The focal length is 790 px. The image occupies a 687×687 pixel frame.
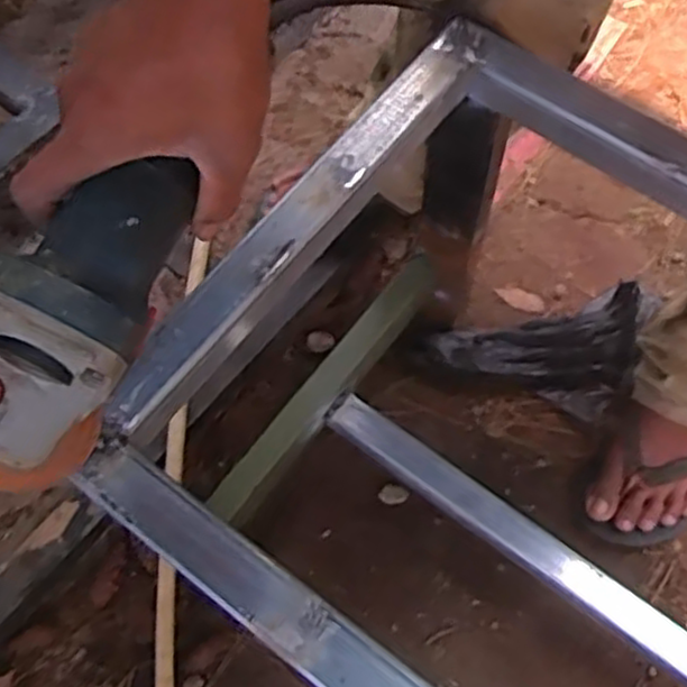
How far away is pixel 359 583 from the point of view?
0.775 m

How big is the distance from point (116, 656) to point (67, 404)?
1.636ft

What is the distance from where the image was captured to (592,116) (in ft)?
1.716

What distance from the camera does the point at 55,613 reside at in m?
0.774

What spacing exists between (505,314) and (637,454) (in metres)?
0.221

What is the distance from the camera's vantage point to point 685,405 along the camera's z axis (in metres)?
0.747

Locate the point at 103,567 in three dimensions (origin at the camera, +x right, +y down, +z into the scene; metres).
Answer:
(-0.236, 0.221, 0.782)

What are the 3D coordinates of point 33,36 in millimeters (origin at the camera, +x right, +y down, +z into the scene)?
(-411, -406, 1055)

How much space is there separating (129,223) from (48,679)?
0.561 meters

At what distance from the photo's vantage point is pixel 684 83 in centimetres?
101.3

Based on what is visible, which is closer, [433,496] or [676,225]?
[433,496]

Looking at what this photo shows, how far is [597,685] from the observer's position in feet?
2.406

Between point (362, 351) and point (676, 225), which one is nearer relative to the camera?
point (362, 351)

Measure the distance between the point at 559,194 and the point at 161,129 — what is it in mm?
696

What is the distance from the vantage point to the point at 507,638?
0.758 m

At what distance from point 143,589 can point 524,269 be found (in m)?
0.545

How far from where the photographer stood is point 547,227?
94.0 centimetres

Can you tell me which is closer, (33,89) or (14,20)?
(33,89)

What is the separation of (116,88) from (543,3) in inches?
15.08

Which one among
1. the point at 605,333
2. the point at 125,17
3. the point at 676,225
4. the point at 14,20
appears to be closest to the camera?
the point at 125,17

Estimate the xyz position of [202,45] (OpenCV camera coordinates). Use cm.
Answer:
(-6.2, -13.1, 34.8)

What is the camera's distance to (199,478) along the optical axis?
815 millimetres

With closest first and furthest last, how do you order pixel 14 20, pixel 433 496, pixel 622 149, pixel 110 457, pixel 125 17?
pixel 125 17 < pixel 110 457 < pixel 622 149 < pixel 433 496 < pixel 14 20
